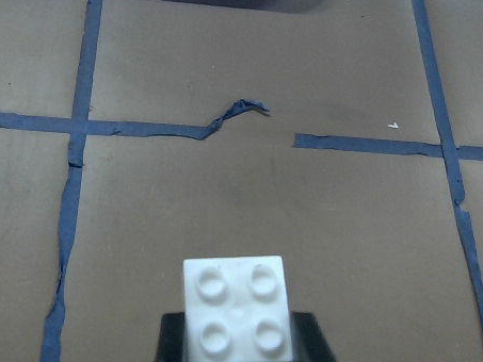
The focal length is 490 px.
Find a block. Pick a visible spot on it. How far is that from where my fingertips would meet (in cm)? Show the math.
Where the fingertips would meet: pixel (239, 347), depth ≈ 16.0 cm
Block: pixel (236, 296), depth ≈ 14.7 cm
Ahead = object depth - fingertip depth = 14.7 - 16.0 = -1.3 cm
Right of the fingertips ≈ -0.2 cm
Down from the fingertips ≈ -2.0 cm
Distance = √(ahead² + right² + down²) = √((-1.3)² + (-0.2)² + (-2.0)²) = 2.4 cm
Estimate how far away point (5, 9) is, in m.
0.330
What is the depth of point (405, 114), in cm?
33.4
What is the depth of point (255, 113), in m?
0.320
